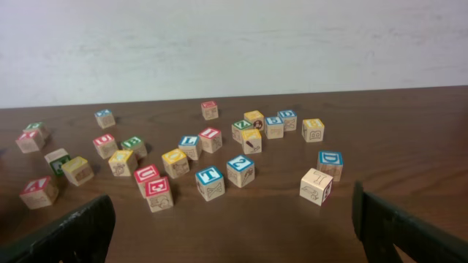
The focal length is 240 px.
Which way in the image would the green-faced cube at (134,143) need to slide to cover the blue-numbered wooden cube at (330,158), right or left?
Right

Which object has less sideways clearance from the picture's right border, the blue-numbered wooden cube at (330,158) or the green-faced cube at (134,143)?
The blue-numbered wooden cube

